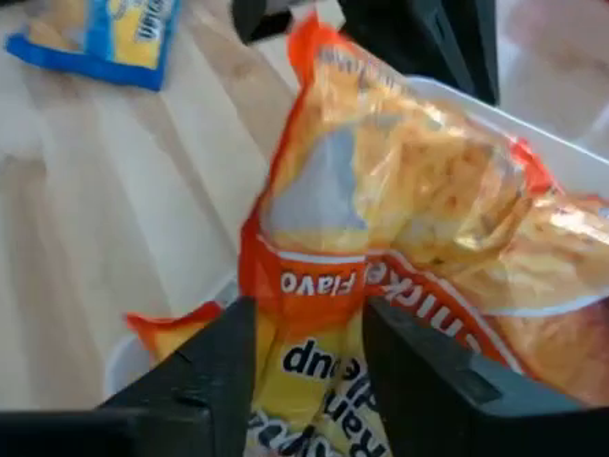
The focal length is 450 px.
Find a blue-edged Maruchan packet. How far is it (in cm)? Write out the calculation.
Position in the image: (96, 38)
Endpoints: (30, 20), (168, 45)
Size in pixels = √((168 − 30)² + (45 − 20)²) = 140 px
Actual size ≈ 10.7 cm
Depth = focal length × actual size ÷ size in pixels = 450 × 10.7 ÷ 140 = 34.4 cm
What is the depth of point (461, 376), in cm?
6.7
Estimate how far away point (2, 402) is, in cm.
21.9
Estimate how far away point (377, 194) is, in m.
0.106
